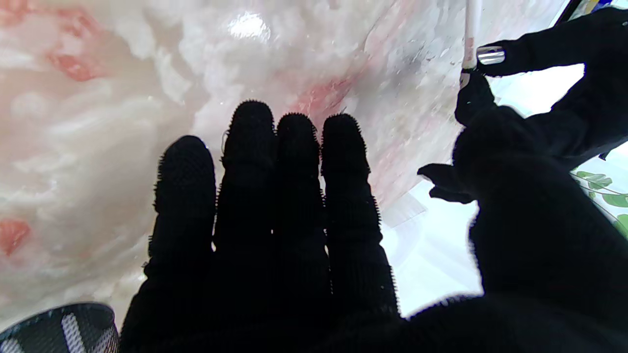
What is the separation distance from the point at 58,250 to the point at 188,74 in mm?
132

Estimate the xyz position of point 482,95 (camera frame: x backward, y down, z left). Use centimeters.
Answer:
(-17.3, -5.2, -11.6)

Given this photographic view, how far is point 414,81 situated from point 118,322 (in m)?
0.395

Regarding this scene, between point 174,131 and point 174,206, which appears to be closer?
point 174,206

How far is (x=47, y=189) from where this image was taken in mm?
137

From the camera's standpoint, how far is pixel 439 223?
0.612 m

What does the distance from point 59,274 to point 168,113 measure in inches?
4.97

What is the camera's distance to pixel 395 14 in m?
0.229

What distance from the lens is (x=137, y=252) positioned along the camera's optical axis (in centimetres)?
20.5

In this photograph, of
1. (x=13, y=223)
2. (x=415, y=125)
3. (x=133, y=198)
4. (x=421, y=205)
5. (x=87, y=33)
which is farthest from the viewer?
(x=421, y=205)

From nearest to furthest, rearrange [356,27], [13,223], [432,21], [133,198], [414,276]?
[13,223]
[133,198]
[356,27]
[432,21]
[414,276]

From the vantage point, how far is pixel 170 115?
0.158 meters

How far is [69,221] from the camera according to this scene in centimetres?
15.4

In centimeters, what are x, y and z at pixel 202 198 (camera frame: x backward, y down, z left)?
(-8.4, 0.7, 3.2)

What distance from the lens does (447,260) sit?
1.846ft

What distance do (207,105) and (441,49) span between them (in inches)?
11.40

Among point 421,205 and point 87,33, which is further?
point 421,205

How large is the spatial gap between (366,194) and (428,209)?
60.6 centimetres

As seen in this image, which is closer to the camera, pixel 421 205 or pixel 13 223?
pixel 13 223

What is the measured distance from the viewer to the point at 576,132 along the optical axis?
0.509ft

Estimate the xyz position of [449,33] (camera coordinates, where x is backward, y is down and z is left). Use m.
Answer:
(-0.306, -0.163, -0.166)

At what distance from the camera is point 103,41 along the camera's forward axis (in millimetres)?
117

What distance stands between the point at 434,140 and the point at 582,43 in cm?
39.1
